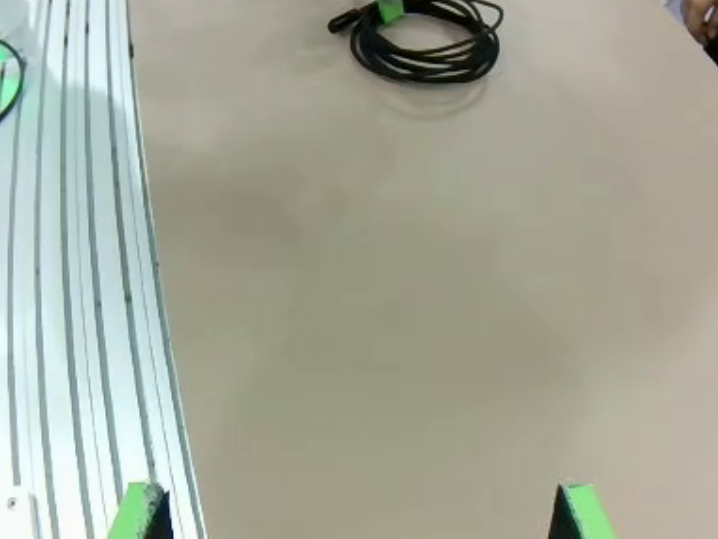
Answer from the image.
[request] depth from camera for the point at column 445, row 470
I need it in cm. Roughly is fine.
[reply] 40 centimetres
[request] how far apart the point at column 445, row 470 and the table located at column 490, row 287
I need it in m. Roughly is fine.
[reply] 0.14 metres
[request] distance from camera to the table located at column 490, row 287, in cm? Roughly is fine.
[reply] 47 centimetres
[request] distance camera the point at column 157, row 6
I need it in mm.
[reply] 646 millimetres
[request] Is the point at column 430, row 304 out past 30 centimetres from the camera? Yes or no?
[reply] yes
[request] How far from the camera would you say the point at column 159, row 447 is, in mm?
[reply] 537 millimetres
